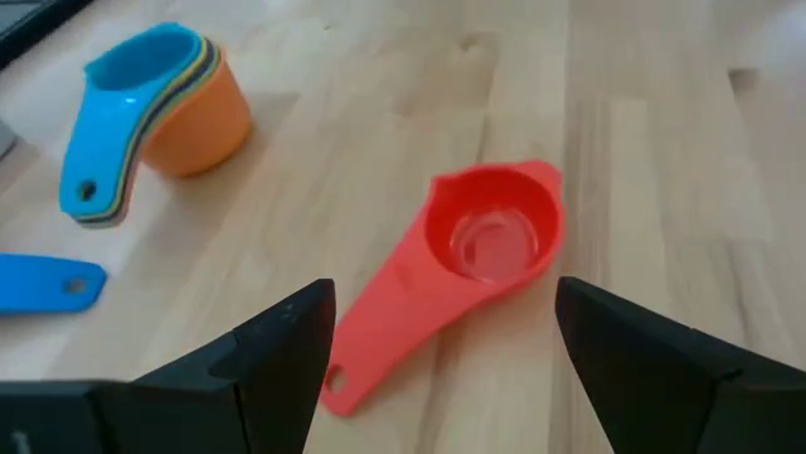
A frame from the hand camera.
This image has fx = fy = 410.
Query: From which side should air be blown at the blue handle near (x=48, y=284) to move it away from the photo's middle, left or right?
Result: right
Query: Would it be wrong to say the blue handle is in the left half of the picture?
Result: no
